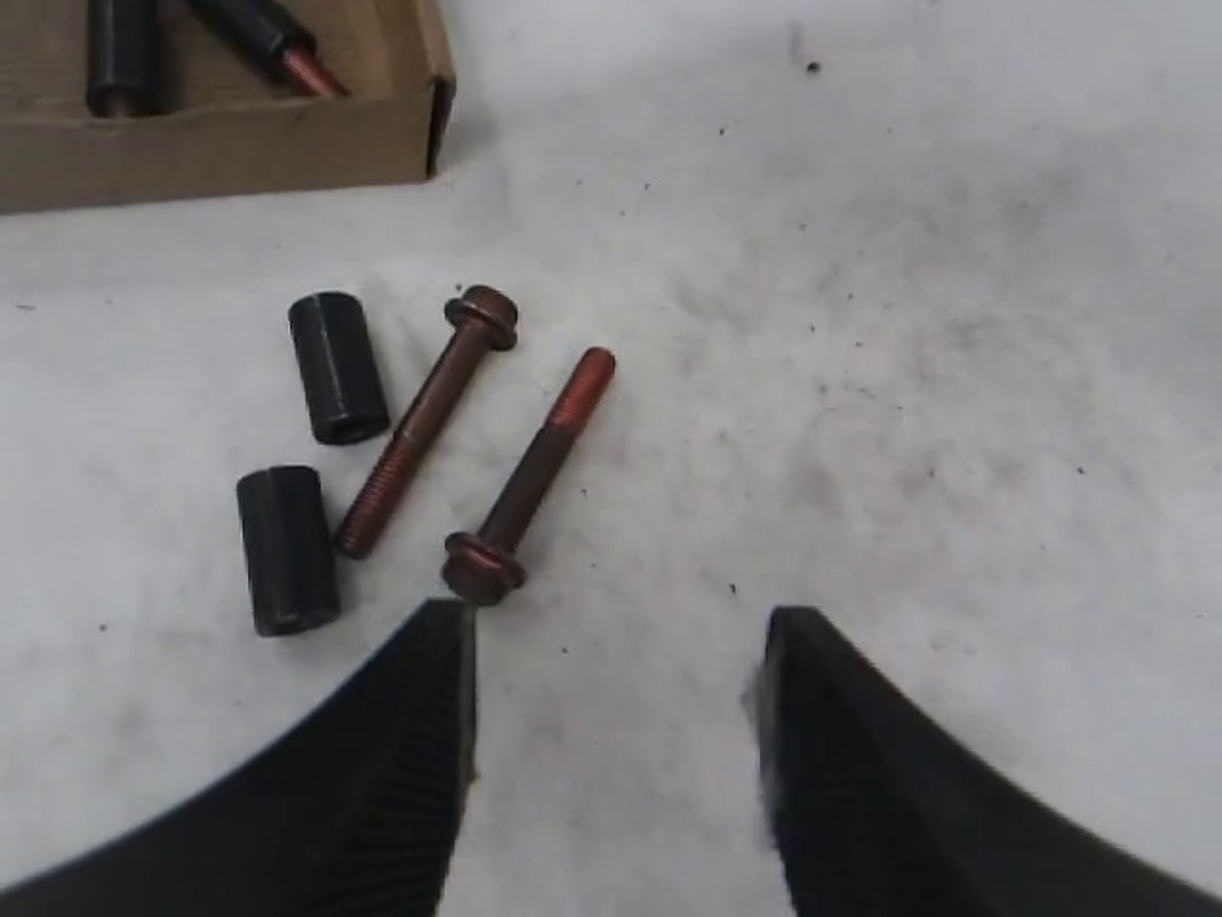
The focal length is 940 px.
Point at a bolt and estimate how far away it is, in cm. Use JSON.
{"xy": [482, 316], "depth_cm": 23.1}
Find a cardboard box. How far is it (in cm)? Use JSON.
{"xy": [235, 134], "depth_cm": 22.1}
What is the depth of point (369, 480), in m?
0.22
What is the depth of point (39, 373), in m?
0.21
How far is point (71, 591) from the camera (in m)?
0.20
